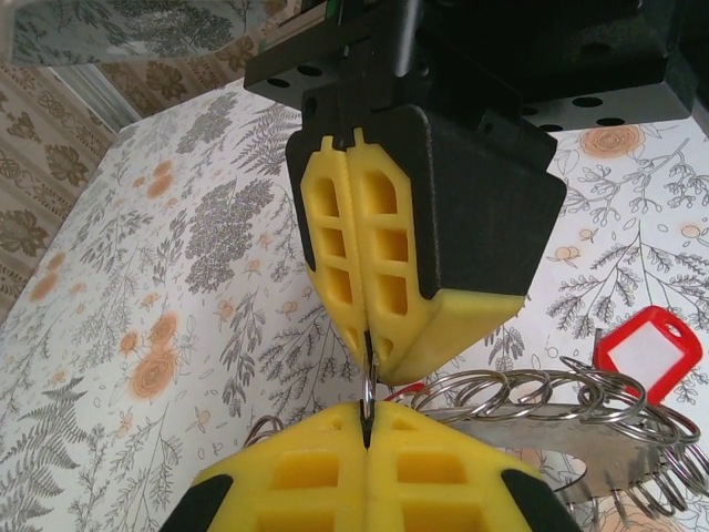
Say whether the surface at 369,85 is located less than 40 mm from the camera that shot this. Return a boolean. false
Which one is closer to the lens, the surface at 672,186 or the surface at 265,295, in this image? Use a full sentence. Of the surface at 672,186 and the surface at 265,295, the lower depth value goes to the surface at 672,186.
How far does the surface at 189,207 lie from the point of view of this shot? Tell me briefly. The camera depth at the surface at 189,207 is 487 mm.
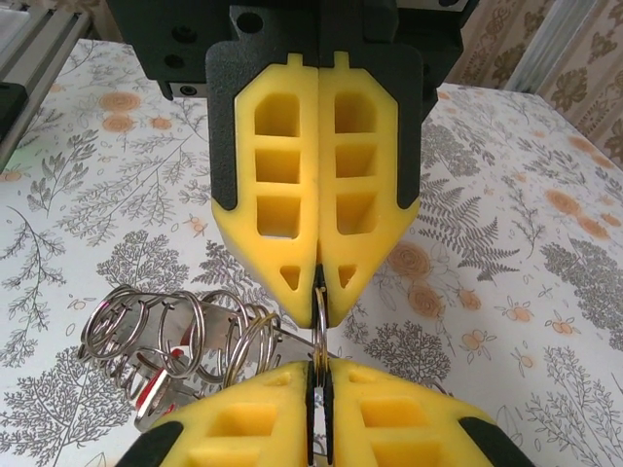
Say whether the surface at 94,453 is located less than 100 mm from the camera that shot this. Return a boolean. false
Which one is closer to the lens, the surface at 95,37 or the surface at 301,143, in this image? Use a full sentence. Of the surface at 95,37 and the surface at 301,143, the lower depth value goes to the surface at 301,143.
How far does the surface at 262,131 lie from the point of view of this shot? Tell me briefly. The camera depth at the surface at 262,131 is 95 mm.
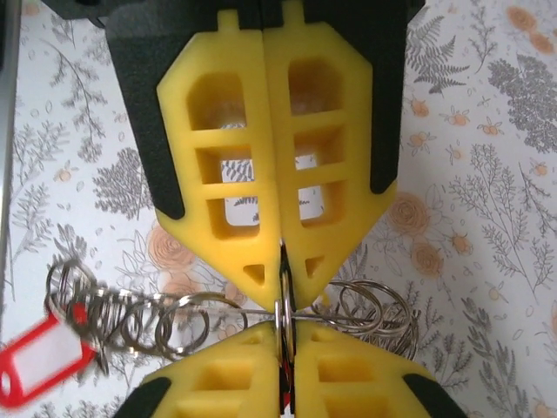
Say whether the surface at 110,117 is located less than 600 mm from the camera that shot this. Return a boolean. true
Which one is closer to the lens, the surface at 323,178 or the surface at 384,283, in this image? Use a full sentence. Of the surface at 323,178 and the surface at 384,283, the lower depth value goes to the surface at 323,178.
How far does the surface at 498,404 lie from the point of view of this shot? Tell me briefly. The camera depth at the surface at 498,404 is 253 mm.
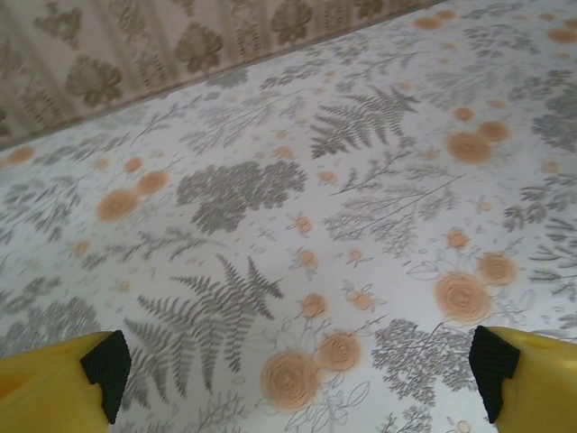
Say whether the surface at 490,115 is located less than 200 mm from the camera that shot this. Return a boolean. false
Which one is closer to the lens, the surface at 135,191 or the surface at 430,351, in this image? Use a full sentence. Of the surface at 135,191 and the surface at 430,351, the lower depth value goes to the surface at 430,351.
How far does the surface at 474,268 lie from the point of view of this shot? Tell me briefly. The camera depth at the surface at 474,268 is 287 mm.
